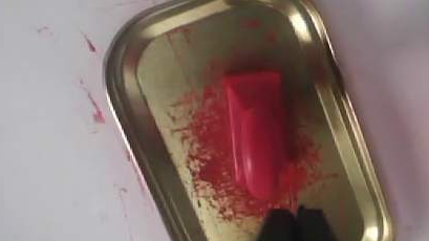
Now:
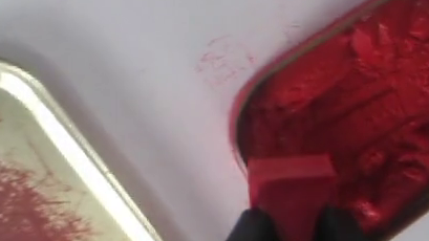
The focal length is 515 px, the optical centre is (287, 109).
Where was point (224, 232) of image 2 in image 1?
[424, 190]
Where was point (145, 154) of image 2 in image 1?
[378, 101]
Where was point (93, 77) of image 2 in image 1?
[357, 22]
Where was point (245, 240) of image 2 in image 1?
on the gripper
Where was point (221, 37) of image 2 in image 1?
out of view
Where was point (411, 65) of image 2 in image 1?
out of view
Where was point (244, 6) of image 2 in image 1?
out of view
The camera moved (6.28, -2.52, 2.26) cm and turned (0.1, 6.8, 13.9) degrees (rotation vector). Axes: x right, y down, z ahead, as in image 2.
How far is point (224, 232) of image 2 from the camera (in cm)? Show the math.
Same point in image 1: (424, 190)
Lens distortion: small
With the camera's turn undone = (424, 190) rotated by (-0.1, -6.8, -13.9) degrees = (376, 162)
Disparity in x = 376 - 224 = 152 px
Pixels from centre = 376 - 287 = 89 px
Depth = (focal length * move right - pixels from centre * move ahead) / disparity = (515 * 6.28 - 89 * 2.26) / 152 = (3234.2 - 201.14) / 152 = 3033.06 / 152 = 20.0 cm
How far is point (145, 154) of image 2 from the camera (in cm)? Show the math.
Same point in image 1: (378, 101)
Lens distortion: small
With the camera's turn undone = (378, 101) rotated by (-0.1, -6.8, -13.9) degrees = (312, 88)
Disparity in x = 312 - 145 = 167 px
Pixels from centre = 312 - 287 = 25 px
Depth = (focal length * move right - pixels from centre * move ahead) / disparity = (515 * 6.28 - 25 * 2.26) / 167 = (3234.2 - 56.5) / 167 = 3177.7 / 167 = 19.0 cm
